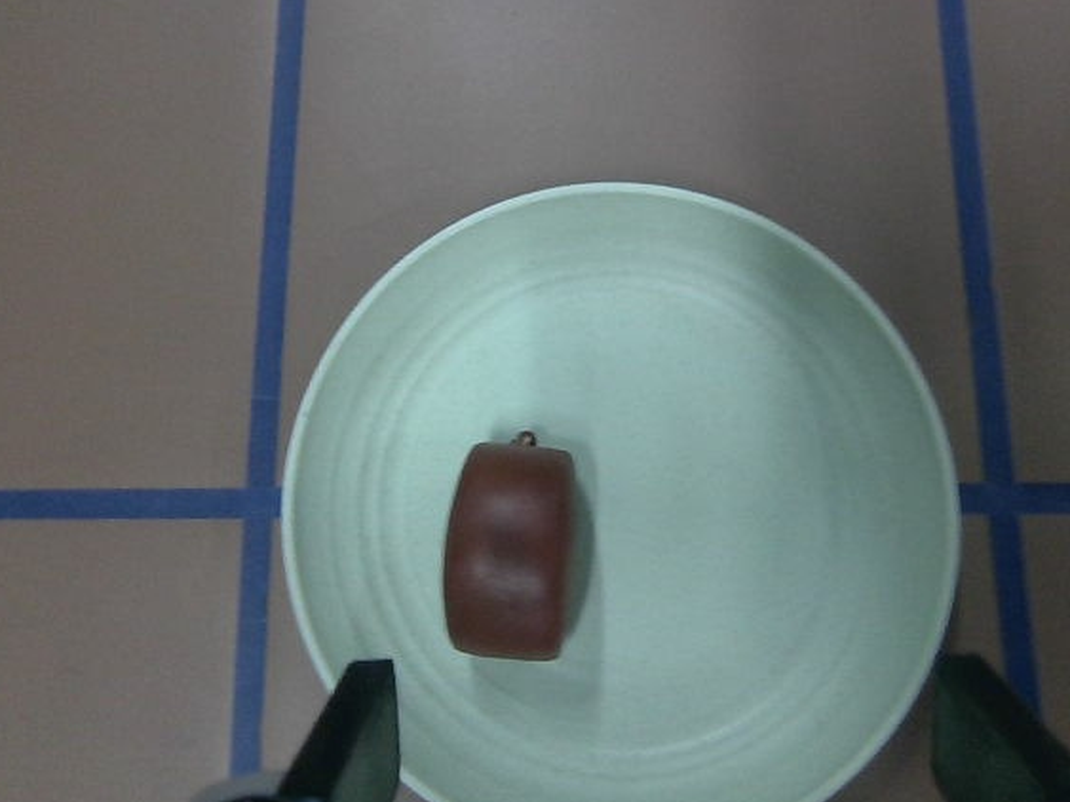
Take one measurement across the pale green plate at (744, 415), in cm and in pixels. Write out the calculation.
Physical size ≈ 20.6 cm
Opposite edges: (284, 499), (955, 499)
Size in pixels = 955 − 284 = 671 px
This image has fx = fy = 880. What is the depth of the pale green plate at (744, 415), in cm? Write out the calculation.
Depth = focal length × physical size ÷ size in pixels = 880 × 20.6 ÷ 671 = 27.0 cm
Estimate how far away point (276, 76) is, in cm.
32.3
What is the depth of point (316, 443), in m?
0.285
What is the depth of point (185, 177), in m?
0.316
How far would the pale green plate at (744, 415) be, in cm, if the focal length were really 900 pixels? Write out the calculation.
Depth = focal length × physical size ÷ size in pixels = 900 × 20.6 ÷ 671 = 27.6 cm
